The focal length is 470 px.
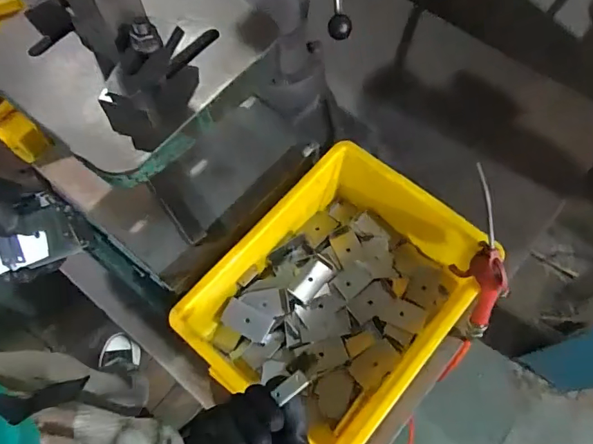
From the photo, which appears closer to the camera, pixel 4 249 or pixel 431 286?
pixel 4 249

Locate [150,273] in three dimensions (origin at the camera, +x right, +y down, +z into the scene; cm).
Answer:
(-20.4, 7.3, 65.1)

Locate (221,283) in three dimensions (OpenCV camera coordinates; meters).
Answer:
(-0.093, 0.078, 0.574)

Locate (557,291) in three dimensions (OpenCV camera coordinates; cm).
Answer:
(78.4, 21.3, 139.3)

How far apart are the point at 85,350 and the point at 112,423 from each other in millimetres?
540

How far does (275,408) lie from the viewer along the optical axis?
0.35 metres

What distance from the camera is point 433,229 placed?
0.63m

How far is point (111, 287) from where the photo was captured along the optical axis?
2.190 feet

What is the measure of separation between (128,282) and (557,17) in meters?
1.07

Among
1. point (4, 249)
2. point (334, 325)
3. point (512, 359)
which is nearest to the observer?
point (4, 249)

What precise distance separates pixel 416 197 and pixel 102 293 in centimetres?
46.2

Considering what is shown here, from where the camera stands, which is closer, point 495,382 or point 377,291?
point 377,291

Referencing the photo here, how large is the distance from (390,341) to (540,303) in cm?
100.6

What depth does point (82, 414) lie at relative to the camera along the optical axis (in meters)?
0.59

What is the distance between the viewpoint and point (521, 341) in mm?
1319

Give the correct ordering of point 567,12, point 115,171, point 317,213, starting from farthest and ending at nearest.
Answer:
point 567,12
point 317,213
point 115,171

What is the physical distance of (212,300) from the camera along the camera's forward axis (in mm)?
586

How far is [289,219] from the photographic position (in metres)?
0.63

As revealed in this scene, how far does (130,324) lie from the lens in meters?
0.66

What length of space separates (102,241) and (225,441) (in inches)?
16.29

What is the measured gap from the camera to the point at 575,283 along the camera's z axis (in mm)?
1362

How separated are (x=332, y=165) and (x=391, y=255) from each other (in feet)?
0.51

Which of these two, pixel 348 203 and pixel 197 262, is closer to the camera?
pixel 197 262
